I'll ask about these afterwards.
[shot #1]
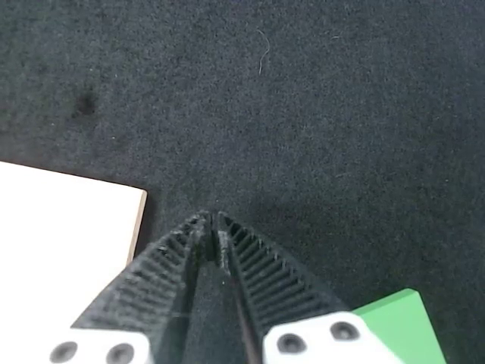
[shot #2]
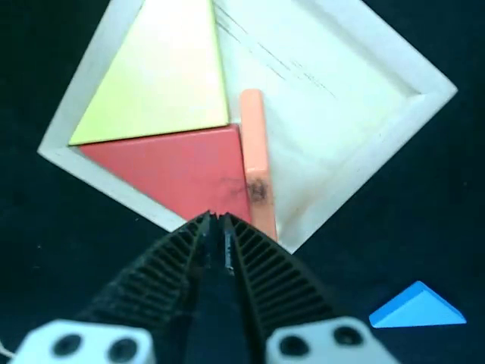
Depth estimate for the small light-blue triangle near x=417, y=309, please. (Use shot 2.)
18.0 cm.
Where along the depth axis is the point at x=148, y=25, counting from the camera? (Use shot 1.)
16.2 cm.
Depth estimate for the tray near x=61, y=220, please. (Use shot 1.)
14.6 cm.
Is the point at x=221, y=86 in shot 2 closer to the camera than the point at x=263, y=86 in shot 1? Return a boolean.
True
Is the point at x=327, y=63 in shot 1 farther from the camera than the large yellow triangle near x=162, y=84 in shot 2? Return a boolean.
True
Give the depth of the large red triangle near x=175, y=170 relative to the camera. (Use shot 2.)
15.2 cm.
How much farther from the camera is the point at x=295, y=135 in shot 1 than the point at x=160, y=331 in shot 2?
8.1 cm.
